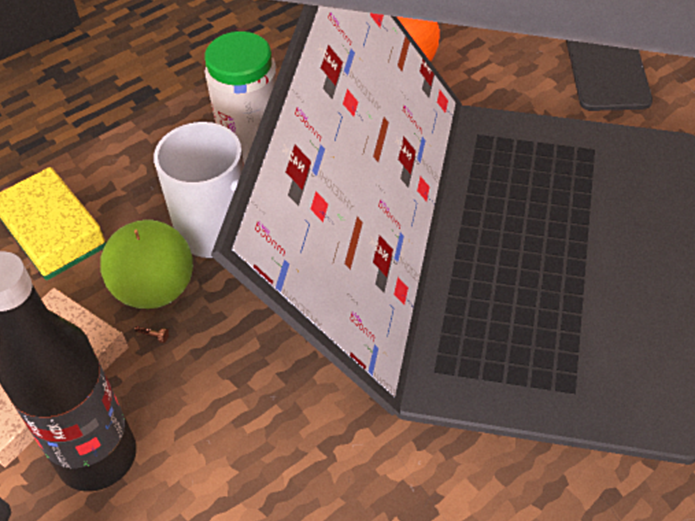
**Question:** Range to the laptop near <473, 248>? Use cm. A rough figure will do. Write numbers in words.
**Answer:** eighty-four centimetres

**Question:** For this image, determine the depth of the phone near <609, 77>. Use cm. A rough figure will do. Write numbers in words.
**Answer:** ninety-seven centimetres

**Question:** Need depth of the sponge near <48, 222> from the camera. Use cm. A rough figure will do. Write numbers in words.
**Answer:** eighty-six centimetres

**Question:** What's the distance from my viewpoint to pixel <446, 176>? Use cm. A rough figure will do. Write numbers in words.
**Answer:** ninety centimetres

**Question:** Give me the range from the camera to pixel <263, 150>. Use cm. A rough figure will do. Write numbers in words.
**Answer:** sixty-nine centimetres

**Question:** Pixel <565, 429> is how far from the camera? Use cm. A rough figure will do. Write numbers in words.
**Answer:** seventy-four centimetres

**Question:** Let me know whether pixel <469, 292> is farther from the camera than 160 centimetres. Answer yes or no.
**Answer:** no

**Question:** does the camera sit more than 60 centimetres from pixel <557, 353>
Answer yes or no.
**Answer:** yes

